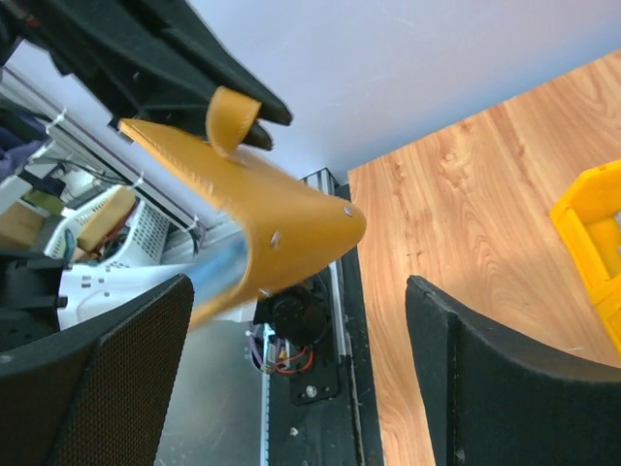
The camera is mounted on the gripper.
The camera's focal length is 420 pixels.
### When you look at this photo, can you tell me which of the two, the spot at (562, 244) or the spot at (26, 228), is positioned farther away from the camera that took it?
Comparing how far the spot at (562, 244) and the spot at (26, 228) are from the camera, the farther is the spot at (26, 228).

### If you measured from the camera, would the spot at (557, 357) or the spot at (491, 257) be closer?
From the camera's viewpoint, the closer of the spot at (557, 357) and the spot at (491, 257) is the spot at (557, 357).

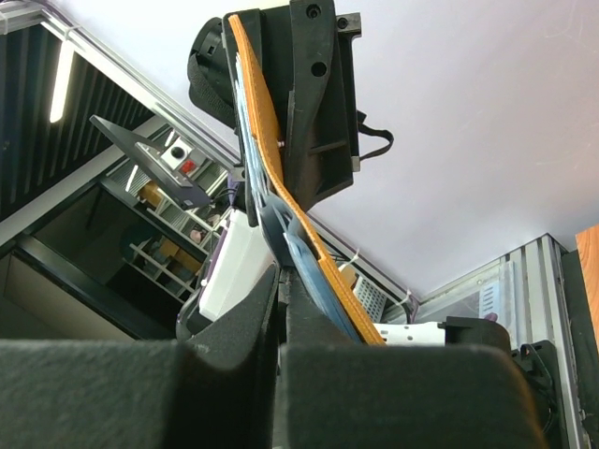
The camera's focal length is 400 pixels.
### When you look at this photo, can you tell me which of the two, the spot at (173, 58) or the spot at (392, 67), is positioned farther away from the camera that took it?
Comparing how far the spot at (173, 58) and the spot at (392, 67) are from the camera, the farther is the spot at (173, 58).

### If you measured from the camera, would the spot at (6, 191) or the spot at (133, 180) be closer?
From the camera's viewpoint, the closer of the spot at (6, 191) and the spot at (133, 180) is the spot at (6, 191).

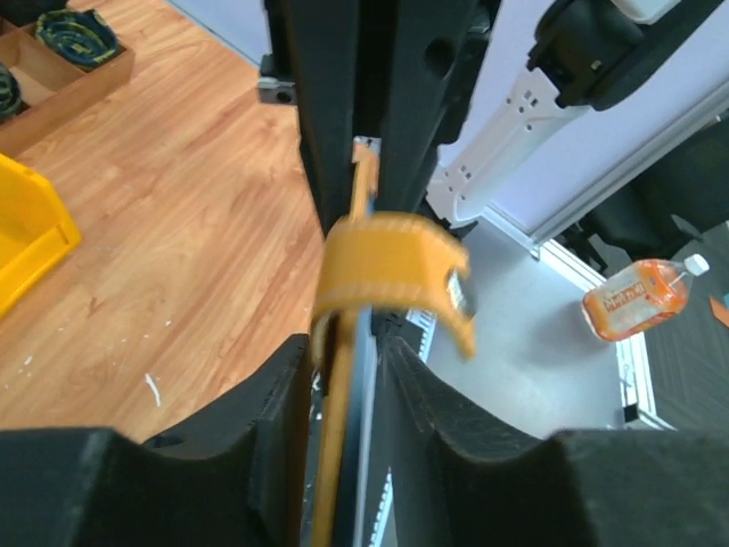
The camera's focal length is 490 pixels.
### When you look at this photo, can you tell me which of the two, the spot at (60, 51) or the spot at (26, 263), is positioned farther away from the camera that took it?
Comparing how far the spot at (60, 51) and the spot at (26, 263) are from the camera, the farther is the spot at (60, 51).

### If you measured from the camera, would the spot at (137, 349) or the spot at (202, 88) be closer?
From the camera's viewpoint, the closer of the spot at (137, 349) and the spot at (202, 88) is the spot at (137, 349).

